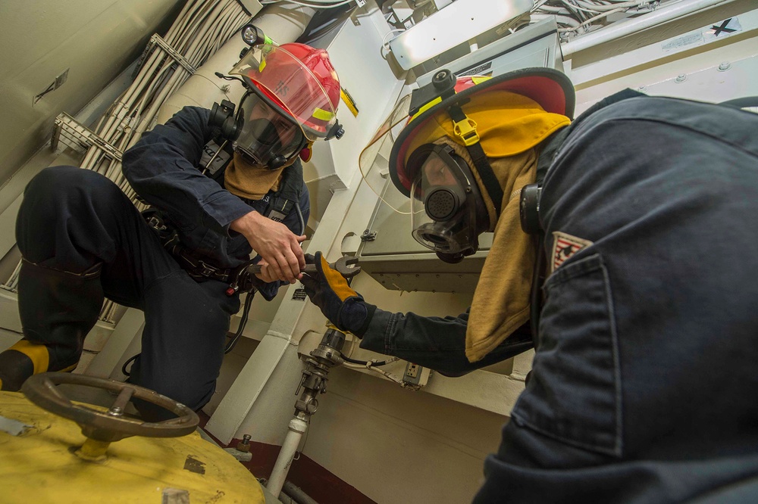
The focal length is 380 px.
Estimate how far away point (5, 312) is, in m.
0.888
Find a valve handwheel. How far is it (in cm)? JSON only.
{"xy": [109, 418], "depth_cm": 40.7}
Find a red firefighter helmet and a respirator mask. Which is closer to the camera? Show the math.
Red firefighter helmet: at (295, 83), depth ≈ 94.3 cm
Respirator mask: at (444, 203), depth ≈ 58.5 cm
Comparison: 58.5 < 94.3
Closer to the camera: respirator mask
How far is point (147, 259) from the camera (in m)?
0.816
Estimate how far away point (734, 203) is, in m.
0.304
